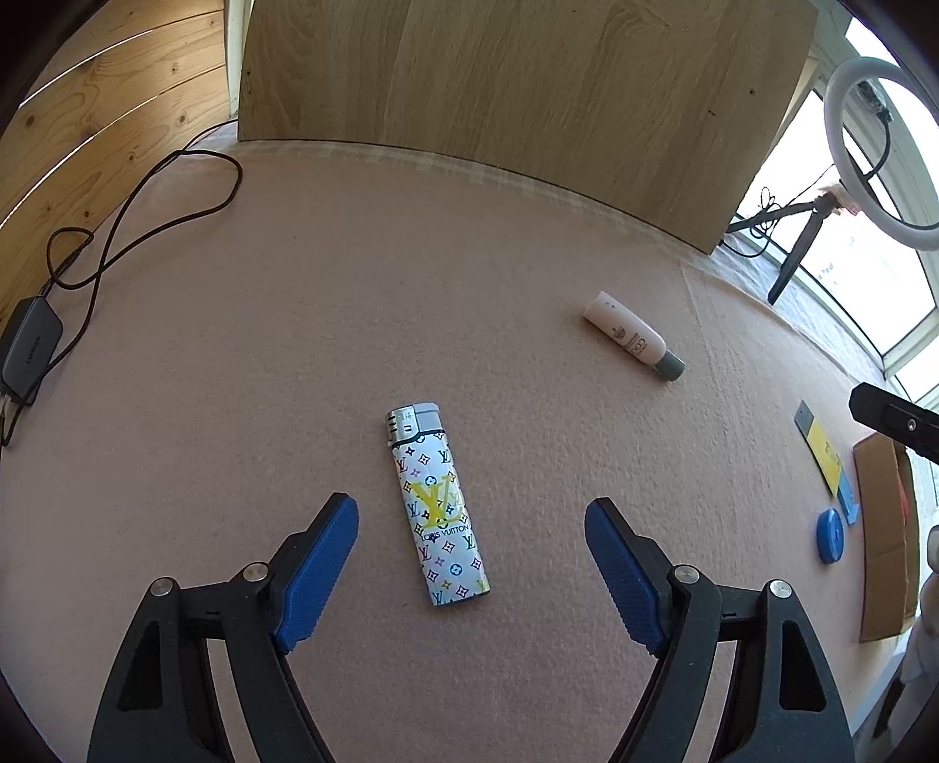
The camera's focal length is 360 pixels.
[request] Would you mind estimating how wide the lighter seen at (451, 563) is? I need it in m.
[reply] To fit around the lighter seen at (451, 563), the fingers should spread 0.023 m.
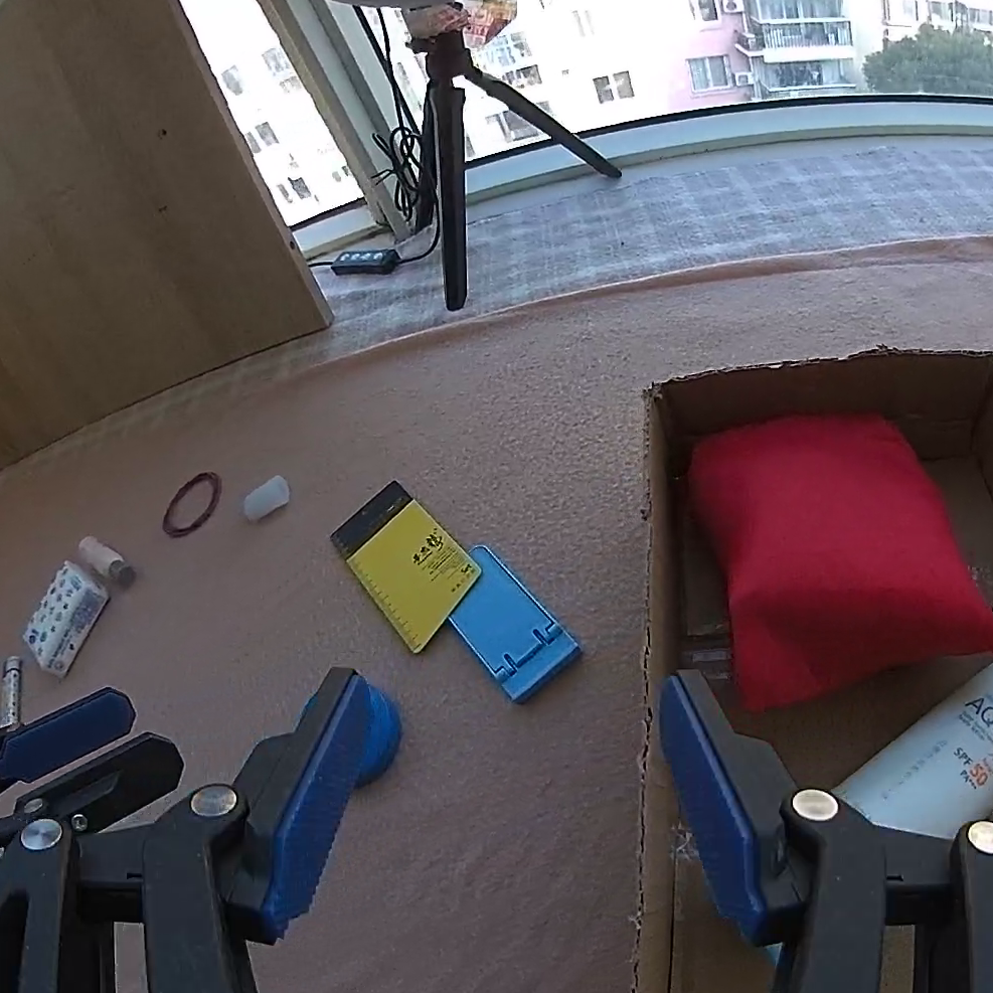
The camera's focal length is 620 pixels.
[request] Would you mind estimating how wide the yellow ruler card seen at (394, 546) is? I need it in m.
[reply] To fit around the yellow ruler card seen at (394, 546), the fingers should spread 0.050 m.
